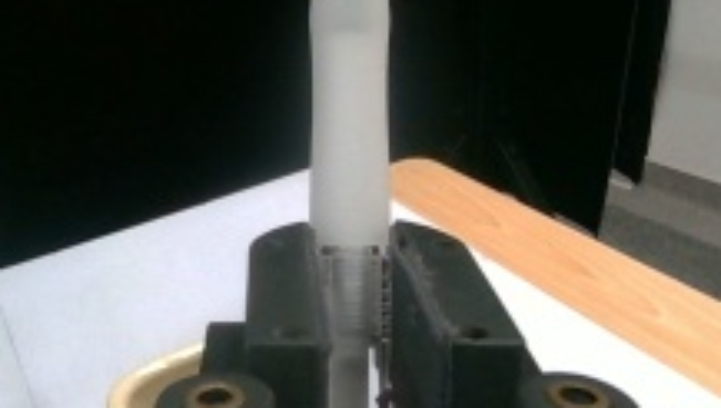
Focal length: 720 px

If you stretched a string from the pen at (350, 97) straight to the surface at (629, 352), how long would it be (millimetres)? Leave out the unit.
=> 353
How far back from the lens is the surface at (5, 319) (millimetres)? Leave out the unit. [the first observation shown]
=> 450
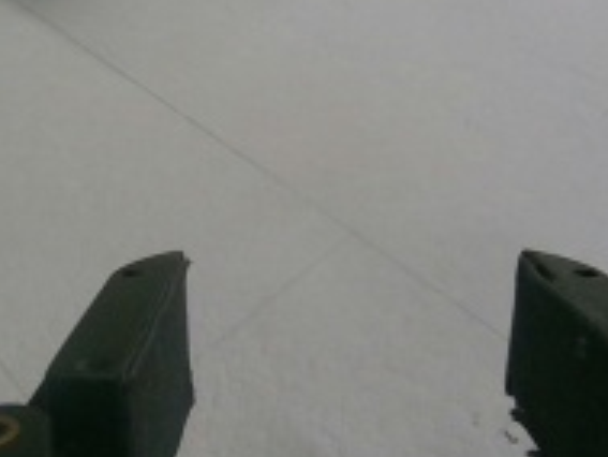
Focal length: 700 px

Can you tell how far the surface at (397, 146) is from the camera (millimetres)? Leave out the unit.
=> 219
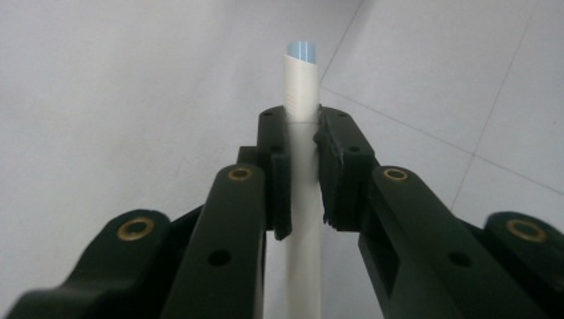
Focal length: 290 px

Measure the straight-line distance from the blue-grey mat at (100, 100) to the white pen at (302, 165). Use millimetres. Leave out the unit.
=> 145
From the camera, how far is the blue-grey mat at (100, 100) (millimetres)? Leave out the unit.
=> 174
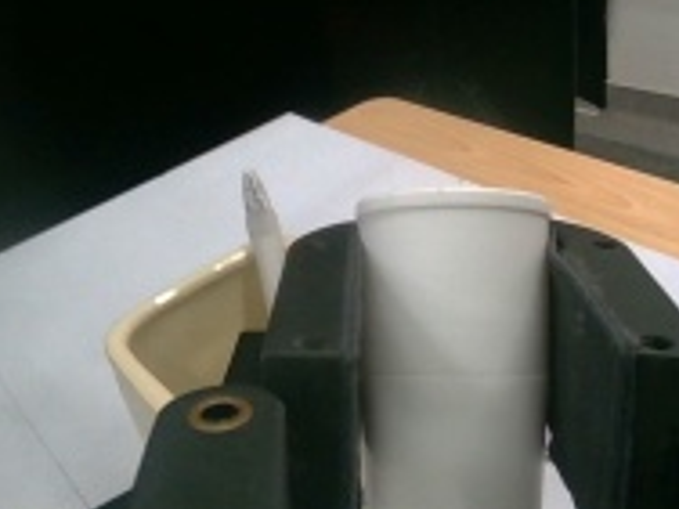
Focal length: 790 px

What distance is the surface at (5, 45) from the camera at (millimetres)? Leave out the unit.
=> 1119
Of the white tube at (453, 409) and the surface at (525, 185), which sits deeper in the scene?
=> surface at (525, 185)
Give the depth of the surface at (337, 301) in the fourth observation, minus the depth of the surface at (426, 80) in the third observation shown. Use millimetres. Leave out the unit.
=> -77
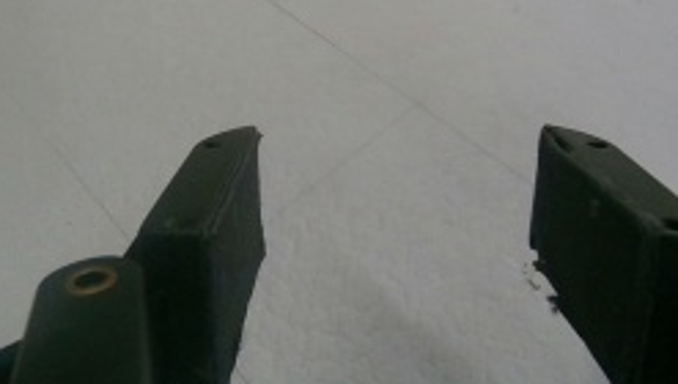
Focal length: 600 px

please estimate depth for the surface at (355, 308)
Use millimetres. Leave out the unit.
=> 152
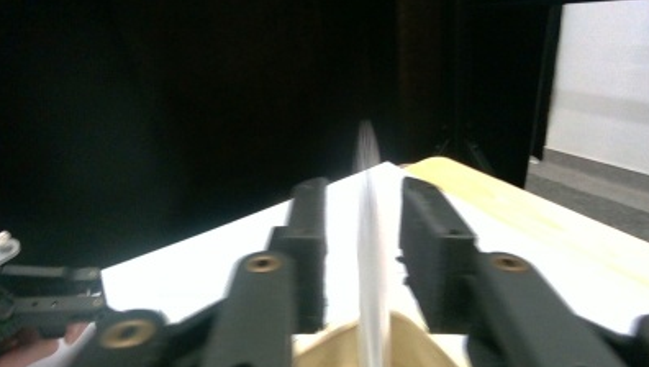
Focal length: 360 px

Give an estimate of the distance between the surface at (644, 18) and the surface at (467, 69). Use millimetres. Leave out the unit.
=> 593
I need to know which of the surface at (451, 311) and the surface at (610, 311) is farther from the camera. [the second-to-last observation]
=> surface at (451, 311)
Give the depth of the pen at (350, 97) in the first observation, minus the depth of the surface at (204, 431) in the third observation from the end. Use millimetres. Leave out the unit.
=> 23
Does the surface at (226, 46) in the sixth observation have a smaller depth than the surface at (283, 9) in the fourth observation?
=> yes
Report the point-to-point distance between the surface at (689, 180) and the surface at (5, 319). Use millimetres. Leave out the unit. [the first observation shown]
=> 1700
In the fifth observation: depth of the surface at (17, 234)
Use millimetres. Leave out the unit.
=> 167
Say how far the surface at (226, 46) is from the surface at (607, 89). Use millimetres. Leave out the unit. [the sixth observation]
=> 1390
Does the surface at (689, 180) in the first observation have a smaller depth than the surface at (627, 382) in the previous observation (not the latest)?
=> no
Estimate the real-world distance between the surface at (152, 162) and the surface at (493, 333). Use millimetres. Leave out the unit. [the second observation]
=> 113
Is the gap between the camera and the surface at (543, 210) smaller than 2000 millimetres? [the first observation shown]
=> yes
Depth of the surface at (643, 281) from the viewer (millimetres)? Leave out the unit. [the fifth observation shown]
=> 72
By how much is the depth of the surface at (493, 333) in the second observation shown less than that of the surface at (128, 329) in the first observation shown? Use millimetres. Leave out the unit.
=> 266
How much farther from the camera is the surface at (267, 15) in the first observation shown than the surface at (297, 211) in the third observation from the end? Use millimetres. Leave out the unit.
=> 765
